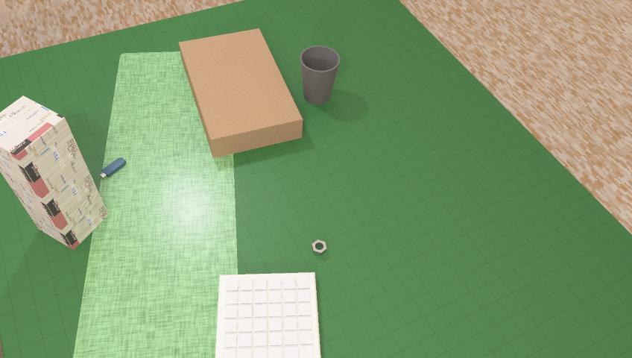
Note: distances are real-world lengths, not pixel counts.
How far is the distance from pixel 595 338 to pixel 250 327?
1.505ft

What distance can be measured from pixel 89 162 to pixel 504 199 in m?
0.663

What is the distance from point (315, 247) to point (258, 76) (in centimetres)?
32.9

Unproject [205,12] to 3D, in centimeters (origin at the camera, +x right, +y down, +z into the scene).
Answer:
(-23.0, -34.6, 108.8)

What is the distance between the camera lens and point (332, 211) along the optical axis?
80.2 centimetres

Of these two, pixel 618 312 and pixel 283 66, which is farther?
pixel 283 66

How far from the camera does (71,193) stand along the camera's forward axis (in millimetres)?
680

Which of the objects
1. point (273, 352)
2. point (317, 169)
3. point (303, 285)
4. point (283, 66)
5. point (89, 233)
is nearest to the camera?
point (273, 352)

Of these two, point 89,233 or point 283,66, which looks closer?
point 89,233

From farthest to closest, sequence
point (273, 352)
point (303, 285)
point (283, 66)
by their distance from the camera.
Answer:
1. point (283, 66)
2. point (303, 285)
3. point (273, 352)

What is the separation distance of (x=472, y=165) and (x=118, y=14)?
2.197 meters

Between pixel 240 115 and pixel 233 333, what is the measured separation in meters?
0.353

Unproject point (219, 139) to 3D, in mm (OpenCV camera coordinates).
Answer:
(-151, -62, 820)

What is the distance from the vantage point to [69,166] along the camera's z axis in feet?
2.146

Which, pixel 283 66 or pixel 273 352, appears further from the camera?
pixel 283 66

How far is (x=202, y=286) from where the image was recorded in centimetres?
71.3

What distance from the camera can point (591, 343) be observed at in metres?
0.698

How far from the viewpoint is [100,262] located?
0.726m

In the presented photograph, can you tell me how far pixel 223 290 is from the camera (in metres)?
0.697

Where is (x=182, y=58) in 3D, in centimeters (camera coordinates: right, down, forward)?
(-24.0, -21.7, 94.6)

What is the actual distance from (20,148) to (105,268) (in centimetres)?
21.5

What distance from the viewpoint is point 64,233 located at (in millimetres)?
701

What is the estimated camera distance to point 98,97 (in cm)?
92.0
